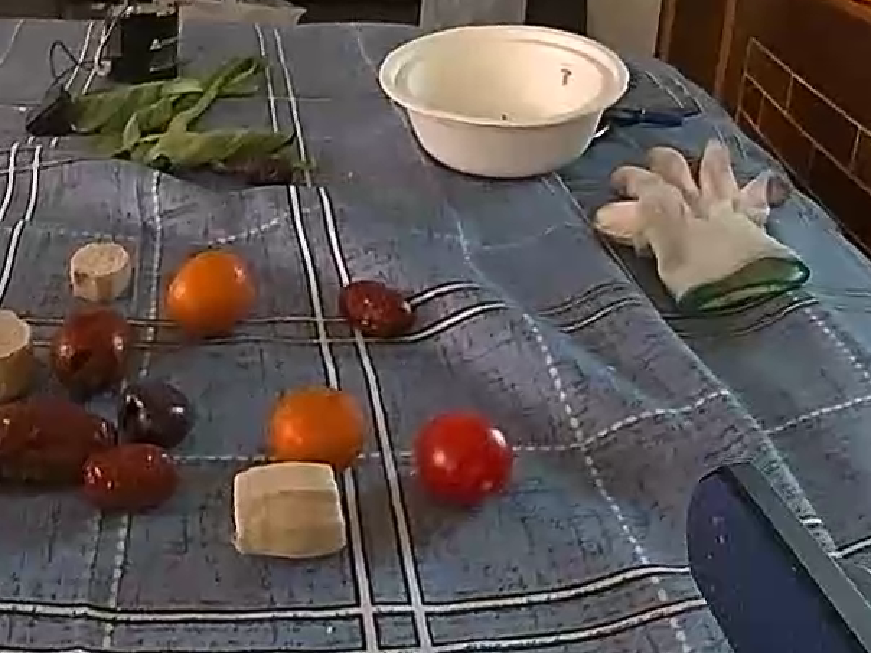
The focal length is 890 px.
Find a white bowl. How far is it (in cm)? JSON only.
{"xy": [505, 94], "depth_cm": 57.1}
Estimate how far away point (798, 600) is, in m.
0.07
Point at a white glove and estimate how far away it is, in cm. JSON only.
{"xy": [704, 224], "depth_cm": 41.0}
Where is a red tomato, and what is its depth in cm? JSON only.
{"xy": [462, 456], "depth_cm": 26.4}
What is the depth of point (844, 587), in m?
0.07
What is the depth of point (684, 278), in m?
0.39
